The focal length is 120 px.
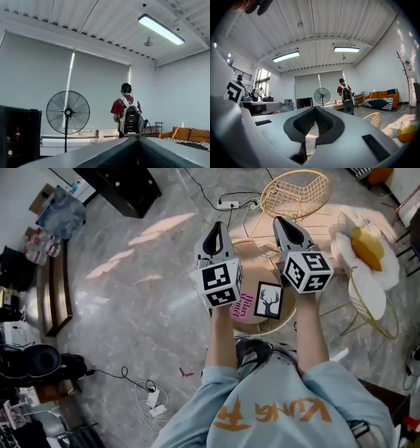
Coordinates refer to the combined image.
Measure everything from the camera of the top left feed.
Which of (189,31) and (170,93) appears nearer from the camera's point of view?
(189,31)

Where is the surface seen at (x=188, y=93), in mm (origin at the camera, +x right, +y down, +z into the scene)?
(2248, 302, 2829)

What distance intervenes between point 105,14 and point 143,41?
1.30 meters

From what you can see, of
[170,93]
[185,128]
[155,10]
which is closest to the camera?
[155,10]

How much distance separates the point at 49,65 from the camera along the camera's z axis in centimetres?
290.6

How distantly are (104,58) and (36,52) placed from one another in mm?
1760

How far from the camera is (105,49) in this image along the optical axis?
10.922ft

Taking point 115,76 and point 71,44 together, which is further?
point 115,76

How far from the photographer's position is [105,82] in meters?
3.44

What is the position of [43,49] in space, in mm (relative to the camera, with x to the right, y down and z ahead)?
(-1520, -796, 2886)

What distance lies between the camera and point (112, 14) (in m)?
2.23

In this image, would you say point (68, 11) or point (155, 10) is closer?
point (155, 10)

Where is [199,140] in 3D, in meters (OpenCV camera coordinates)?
(2.086, 1.375, 2.139)

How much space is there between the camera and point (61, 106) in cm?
232.5

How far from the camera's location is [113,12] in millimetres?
2153

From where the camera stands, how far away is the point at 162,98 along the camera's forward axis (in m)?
3.65

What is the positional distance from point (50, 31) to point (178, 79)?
3.68m

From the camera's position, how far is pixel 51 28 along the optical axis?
2.75 metres

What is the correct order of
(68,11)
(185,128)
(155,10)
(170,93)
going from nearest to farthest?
(155,10) → (68,11) → (185,128) → (170,93)

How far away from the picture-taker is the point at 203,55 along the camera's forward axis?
2.50m

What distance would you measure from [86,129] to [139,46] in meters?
2.64

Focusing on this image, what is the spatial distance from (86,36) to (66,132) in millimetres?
2291

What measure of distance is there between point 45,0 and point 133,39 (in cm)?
215.2
